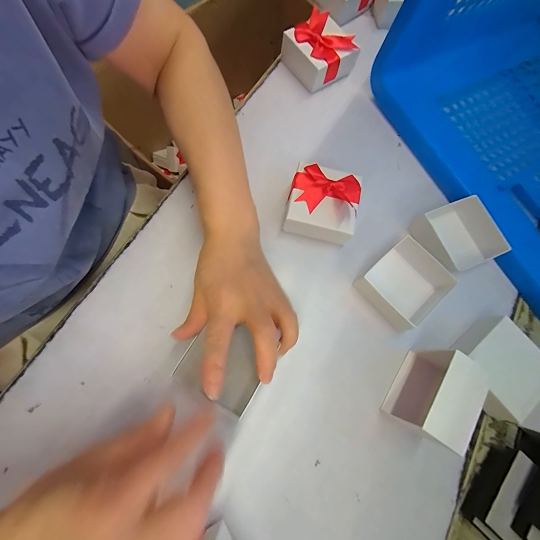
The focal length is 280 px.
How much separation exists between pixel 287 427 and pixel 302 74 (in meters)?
0.414

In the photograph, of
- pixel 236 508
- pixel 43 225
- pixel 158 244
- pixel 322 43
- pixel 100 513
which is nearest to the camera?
pixel 100 513

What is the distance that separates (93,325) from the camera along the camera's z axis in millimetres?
268

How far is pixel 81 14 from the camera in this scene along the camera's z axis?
0.182 meters

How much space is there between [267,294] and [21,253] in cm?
17.6

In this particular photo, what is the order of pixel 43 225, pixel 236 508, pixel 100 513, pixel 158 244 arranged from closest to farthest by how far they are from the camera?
pixel 100 513 → pixel 43 225 → pixel 236 508 → pixel 158 244

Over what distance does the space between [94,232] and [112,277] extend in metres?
0.047

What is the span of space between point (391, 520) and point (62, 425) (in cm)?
29.3

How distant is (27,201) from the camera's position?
0.184 metres

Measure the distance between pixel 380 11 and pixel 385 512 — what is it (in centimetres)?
60.9

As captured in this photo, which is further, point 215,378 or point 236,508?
point 236,508

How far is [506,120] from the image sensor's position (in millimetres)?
353

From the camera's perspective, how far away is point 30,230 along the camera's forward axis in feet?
0.622

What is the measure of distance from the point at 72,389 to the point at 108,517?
0.149 meters

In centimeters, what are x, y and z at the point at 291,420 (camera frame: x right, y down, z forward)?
(2.1, 14.1, 26.5)

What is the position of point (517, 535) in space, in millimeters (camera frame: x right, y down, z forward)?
(193, 207, 220)

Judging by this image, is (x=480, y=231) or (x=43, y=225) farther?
(x=480, y=231)

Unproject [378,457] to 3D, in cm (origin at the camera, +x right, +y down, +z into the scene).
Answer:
(9.7, 16.9, 25.3)

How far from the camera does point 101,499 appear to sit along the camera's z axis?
0.471ft

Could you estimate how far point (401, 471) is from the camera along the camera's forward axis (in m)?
0.250

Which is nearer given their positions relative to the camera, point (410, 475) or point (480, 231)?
point (410, 475)

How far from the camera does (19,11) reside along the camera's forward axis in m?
0.149

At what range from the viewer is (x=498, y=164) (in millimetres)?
334
